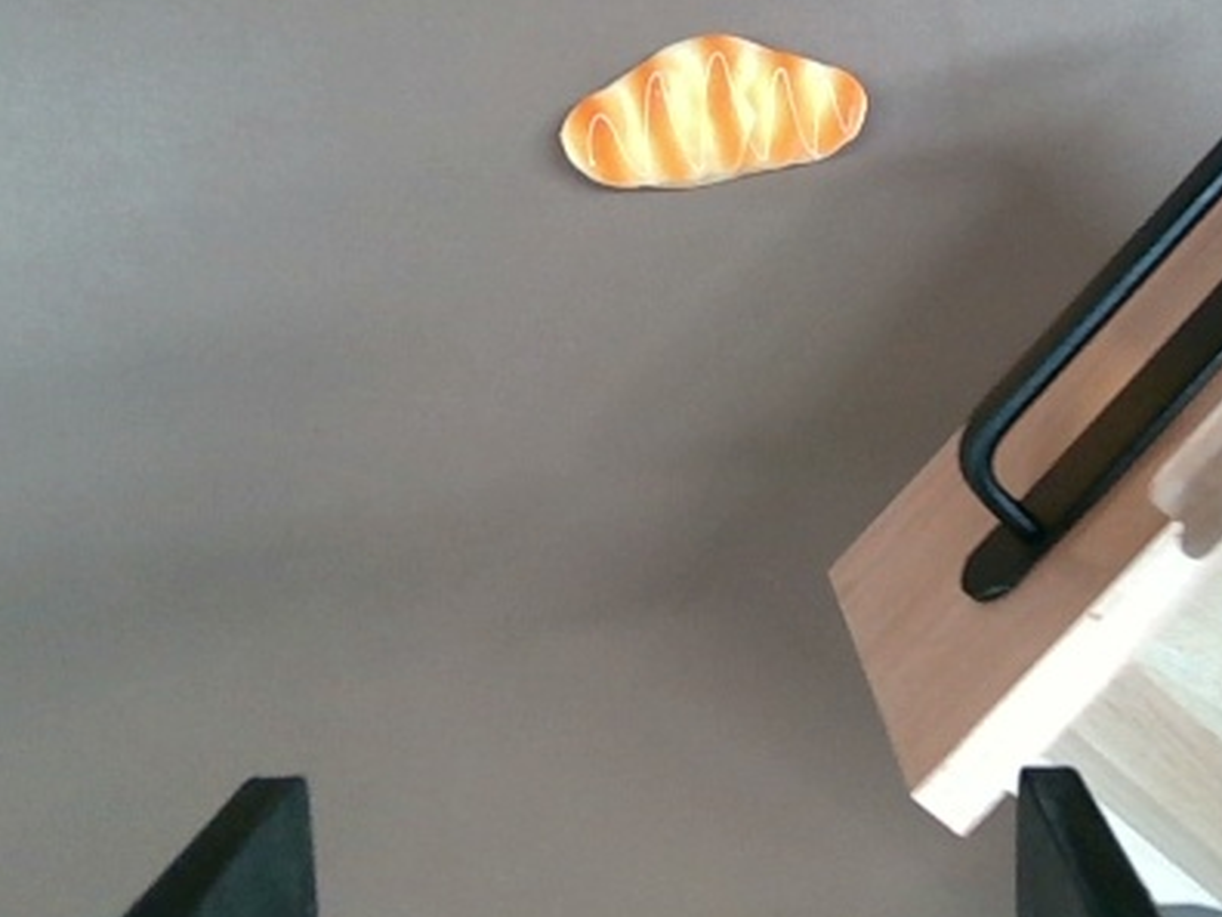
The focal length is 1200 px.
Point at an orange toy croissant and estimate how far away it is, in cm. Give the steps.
Location: (714, 118)
Opposite edges: (559, 141), (855, 78)
Apparent size = sqrt((855 - 559)^2 + (141 - 78)^2) = 303 px
True size ≈ 13.6 cm
Distance = focal length * true size / apparent size = 1200 * 13.6 / 303 = 53.9 cm
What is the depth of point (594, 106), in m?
0.531
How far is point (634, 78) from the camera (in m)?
0.532
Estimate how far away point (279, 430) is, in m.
0.561
